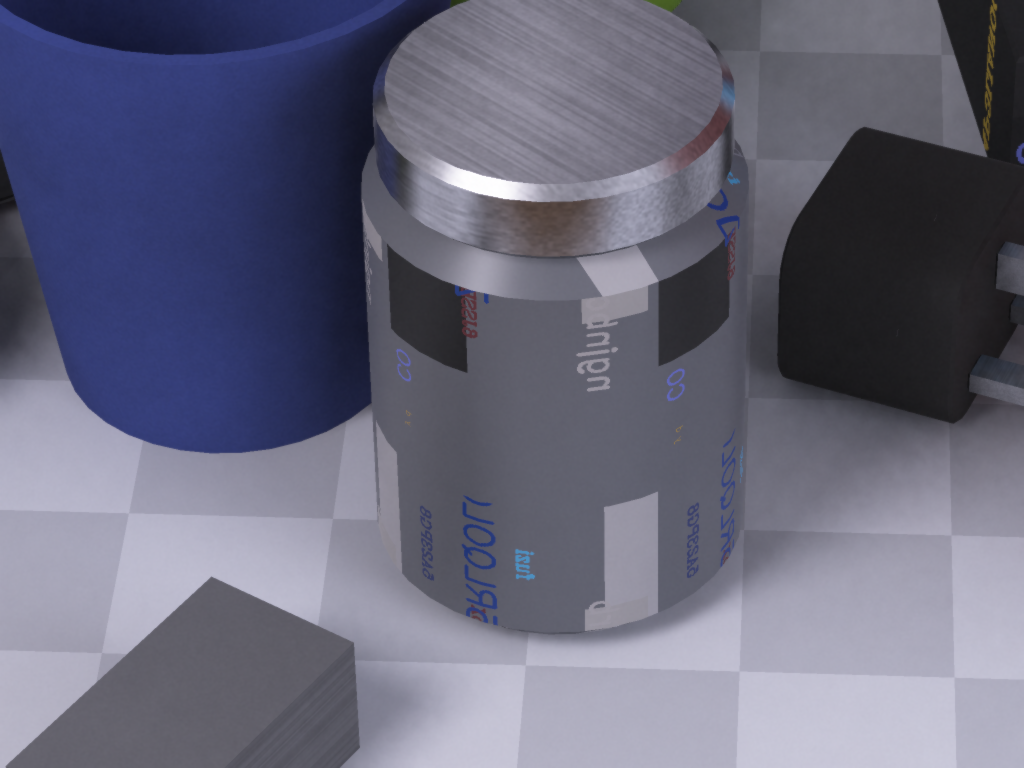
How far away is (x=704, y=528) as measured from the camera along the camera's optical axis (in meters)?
0.77

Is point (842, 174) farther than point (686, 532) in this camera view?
Yes

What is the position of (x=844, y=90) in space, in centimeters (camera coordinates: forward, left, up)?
(89.7, -6.7, 5.9)

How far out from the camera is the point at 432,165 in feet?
2.35

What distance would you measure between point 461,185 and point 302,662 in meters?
0.08

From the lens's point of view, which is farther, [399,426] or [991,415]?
[991,415]

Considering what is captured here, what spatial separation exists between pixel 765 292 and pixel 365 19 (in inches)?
5.04

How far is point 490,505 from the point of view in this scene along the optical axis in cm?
75.1

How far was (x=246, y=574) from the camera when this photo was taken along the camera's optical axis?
78.9cm

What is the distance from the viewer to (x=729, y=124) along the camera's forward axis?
2.388 ft

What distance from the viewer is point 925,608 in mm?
779

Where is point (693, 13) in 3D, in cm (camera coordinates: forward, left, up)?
(91.9, -3.7, 7.6)

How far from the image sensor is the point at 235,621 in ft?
2.44

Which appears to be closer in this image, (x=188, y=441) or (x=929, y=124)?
(x=188, y=441)

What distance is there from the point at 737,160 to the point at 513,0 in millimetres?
46

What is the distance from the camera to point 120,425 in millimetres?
818

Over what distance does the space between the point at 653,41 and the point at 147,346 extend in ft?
0.38
